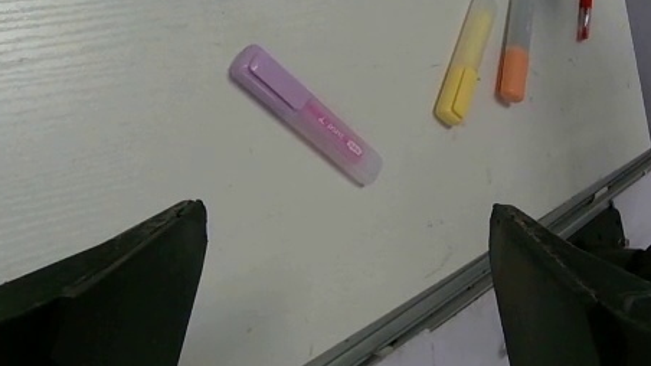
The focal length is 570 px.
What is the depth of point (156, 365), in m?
0.12
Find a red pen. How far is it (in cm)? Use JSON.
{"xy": [585, 10], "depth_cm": 57.7}
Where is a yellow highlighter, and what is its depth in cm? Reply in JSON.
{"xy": [460, 81], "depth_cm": 43.1}
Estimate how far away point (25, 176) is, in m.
0.25
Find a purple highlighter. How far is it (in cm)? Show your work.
Pixel: (255, 71)
Edge pixels: (294, 131), (318, 102)
Apparent span = √((318 - 294)² + (131 - 102)²) = 38 px
True span ≈ 2.2 cm
Depth = focal length · true span / apparent span = 570 · 2.2 / 38 = 33.0 cm
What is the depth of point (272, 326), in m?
0.33
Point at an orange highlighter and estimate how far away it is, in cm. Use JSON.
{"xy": [514, 61], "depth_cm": 47.6}
